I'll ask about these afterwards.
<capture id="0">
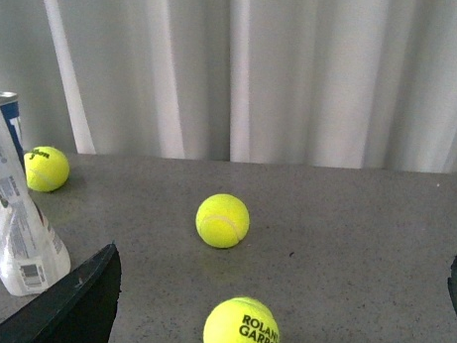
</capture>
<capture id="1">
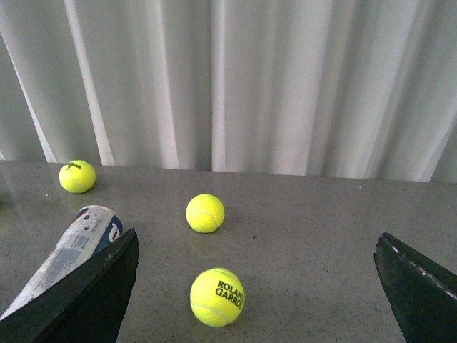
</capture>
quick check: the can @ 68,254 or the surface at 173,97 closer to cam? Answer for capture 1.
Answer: The can @ 68,254.
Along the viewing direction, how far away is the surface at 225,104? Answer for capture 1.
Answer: Around 61.2 cm.
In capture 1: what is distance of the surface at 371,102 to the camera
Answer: Around 60.1 cm.
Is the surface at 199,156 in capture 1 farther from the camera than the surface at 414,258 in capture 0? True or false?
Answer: True.
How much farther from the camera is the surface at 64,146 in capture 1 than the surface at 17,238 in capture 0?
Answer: 33.0 cm.
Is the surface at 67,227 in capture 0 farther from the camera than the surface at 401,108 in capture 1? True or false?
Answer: False.
